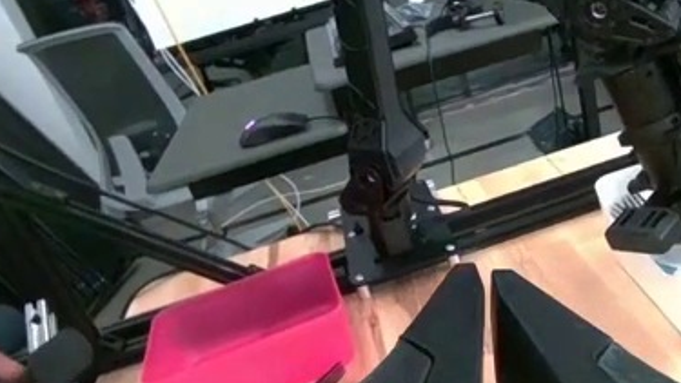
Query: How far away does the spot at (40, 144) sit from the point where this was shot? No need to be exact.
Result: Maybe 311 centimetres.
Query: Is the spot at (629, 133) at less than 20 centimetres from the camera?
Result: no
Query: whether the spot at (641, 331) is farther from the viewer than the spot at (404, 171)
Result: no
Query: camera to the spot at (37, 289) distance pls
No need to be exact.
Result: The depth is 65 centimetres.
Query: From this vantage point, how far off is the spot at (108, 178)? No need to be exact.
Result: Approximately 239 centimetres.
